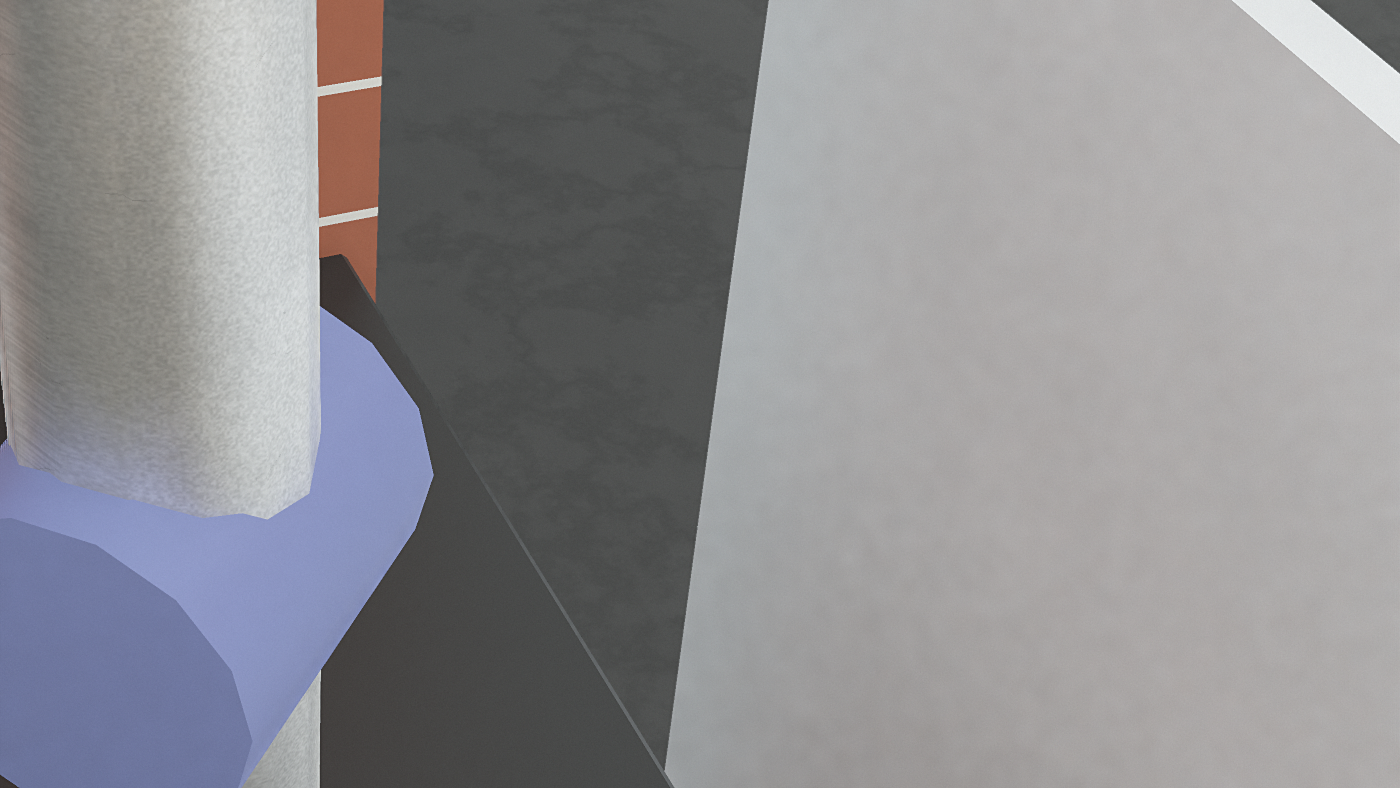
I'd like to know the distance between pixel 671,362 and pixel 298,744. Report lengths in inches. About 71.7 inches.
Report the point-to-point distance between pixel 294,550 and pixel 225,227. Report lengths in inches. The distance is about 2.6 inches.
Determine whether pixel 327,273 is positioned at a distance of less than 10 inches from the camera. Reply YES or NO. NO
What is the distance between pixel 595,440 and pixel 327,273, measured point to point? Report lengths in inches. Approximately 54.7 inches.
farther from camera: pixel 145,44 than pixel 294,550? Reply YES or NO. NO
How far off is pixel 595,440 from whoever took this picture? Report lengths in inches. Looks like 86.3 inches.
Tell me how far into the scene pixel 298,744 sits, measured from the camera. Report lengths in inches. Roughly 18.4 inches.
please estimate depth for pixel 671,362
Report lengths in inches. Close to 90.0 inches.
